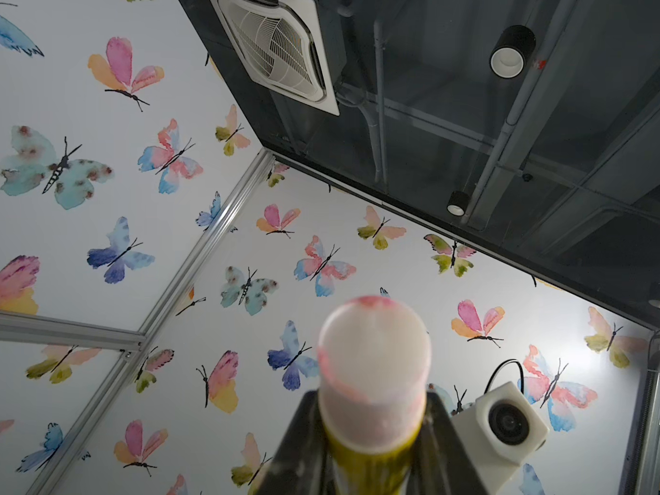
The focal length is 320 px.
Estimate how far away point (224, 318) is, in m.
0.762
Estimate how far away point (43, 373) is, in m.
0.586
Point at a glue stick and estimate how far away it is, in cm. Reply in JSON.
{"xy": [374, 341], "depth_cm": 6.5}
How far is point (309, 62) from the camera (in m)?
2.069
